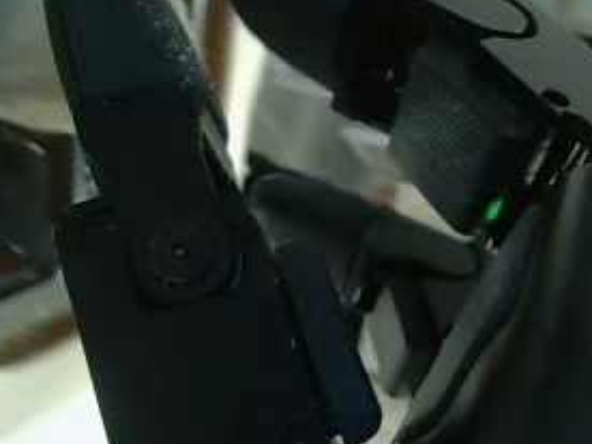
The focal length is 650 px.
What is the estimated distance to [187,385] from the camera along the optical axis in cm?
7.1

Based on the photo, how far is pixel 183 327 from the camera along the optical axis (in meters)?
0.073

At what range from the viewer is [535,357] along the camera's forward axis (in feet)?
0.188

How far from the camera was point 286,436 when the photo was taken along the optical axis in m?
0.069

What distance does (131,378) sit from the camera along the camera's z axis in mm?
72

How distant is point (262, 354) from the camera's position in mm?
72

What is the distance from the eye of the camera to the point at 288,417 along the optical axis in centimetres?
6.9
